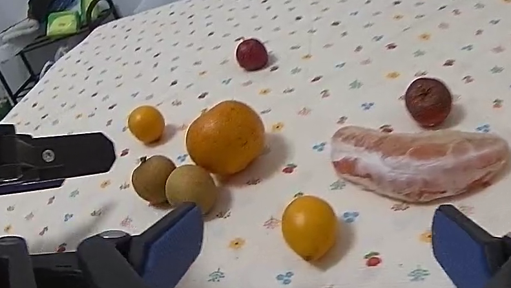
To centre the peeled pink citrus segment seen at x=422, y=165 in the shot, which way should the camera pan, left or right? Answer in JSON.
Answer:
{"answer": "right"}
Does the peeled pink citrus segment come before or after the image centre in a right-to-left scan? Answer in JSON.
Answer:
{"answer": "before"}
